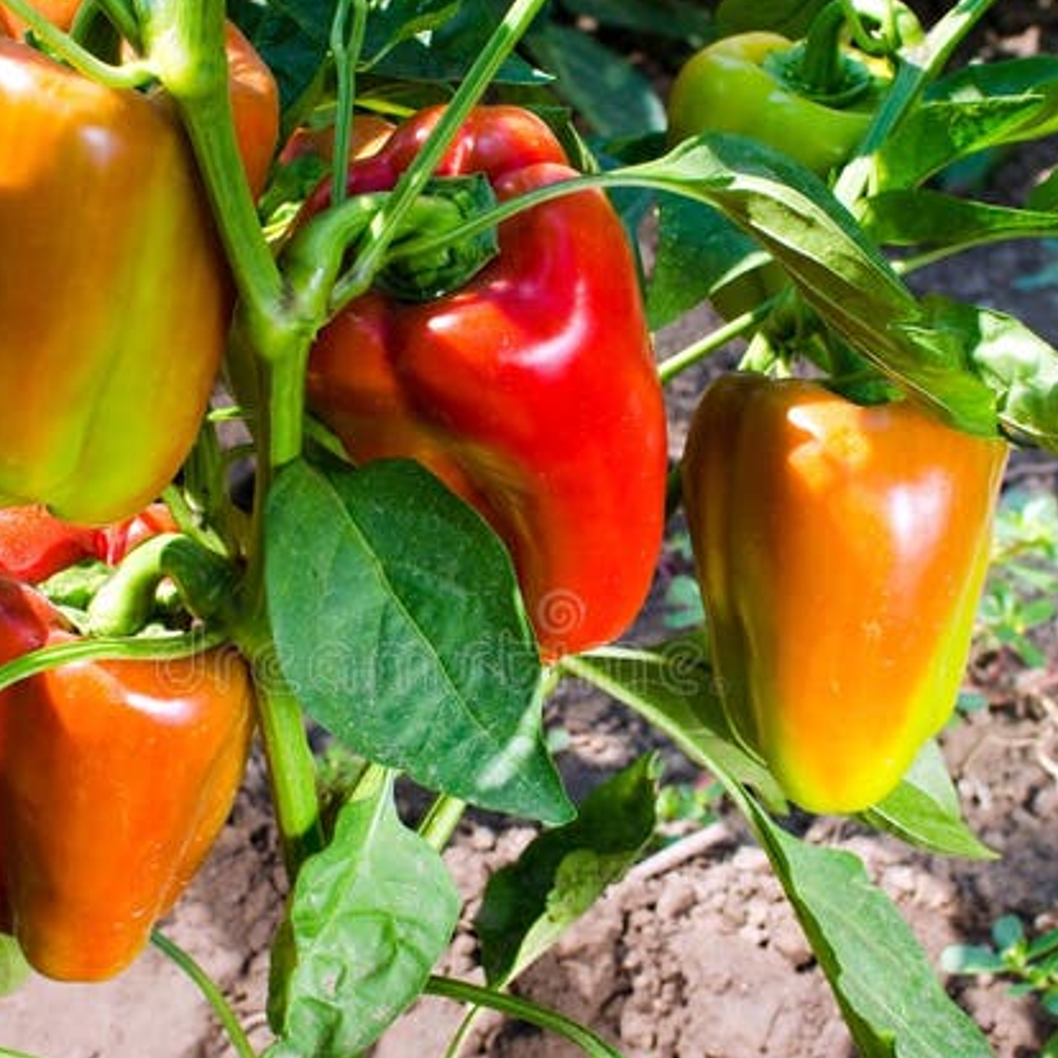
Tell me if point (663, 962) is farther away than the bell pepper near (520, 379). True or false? True
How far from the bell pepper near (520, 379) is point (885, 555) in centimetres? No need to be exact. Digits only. 8
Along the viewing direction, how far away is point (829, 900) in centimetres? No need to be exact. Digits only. 62
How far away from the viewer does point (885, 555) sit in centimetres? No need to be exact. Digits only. 57
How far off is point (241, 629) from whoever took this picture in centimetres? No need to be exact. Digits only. 57
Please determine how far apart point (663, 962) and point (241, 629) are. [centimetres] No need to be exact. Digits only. 33
